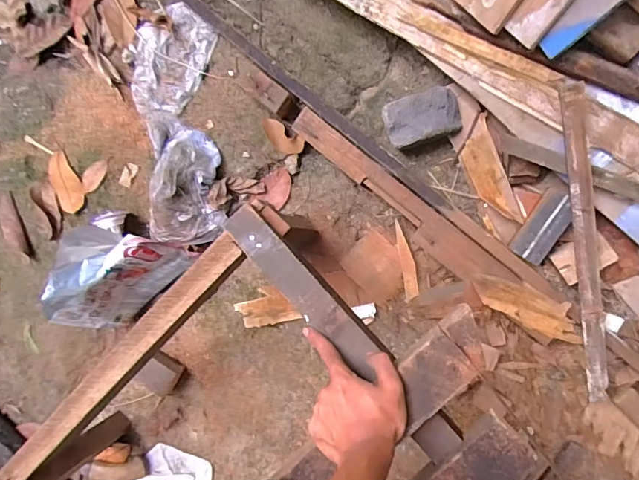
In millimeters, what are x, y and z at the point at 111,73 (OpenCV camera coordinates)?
(-378, -301, 838)

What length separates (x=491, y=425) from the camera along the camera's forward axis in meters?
0.46

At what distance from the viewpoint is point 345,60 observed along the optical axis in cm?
78.8

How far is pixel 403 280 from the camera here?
77.0 cm

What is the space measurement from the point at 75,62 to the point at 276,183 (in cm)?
44.5

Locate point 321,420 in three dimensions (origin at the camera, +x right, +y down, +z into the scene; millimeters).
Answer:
(2, 189, 450)

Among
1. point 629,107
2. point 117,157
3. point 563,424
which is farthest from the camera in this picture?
point 117,157

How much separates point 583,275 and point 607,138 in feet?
0.68

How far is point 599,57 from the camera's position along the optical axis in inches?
24.77

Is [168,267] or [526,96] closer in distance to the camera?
[526,96]

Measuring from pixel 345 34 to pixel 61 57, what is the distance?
21.17 inches

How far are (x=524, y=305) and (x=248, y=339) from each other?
490 mm

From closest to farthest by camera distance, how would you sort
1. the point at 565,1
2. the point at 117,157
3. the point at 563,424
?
1. the point at 565,1
2. the point at 563,424
3. the point at 117,157

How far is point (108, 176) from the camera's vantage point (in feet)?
2.85

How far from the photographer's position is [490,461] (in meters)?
0.46

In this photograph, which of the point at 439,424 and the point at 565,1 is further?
the point at 565,1

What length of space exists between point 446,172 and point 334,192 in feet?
0.65

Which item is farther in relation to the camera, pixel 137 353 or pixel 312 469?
pixel 137 353

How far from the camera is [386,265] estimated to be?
76.7cm

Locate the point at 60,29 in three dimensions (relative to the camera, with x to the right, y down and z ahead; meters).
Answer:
(-0.480, -0.389, 0.864)

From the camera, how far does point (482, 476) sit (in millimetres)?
460

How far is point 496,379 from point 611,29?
22.24 inches

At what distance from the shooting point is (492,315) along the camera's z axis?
0.75 metres
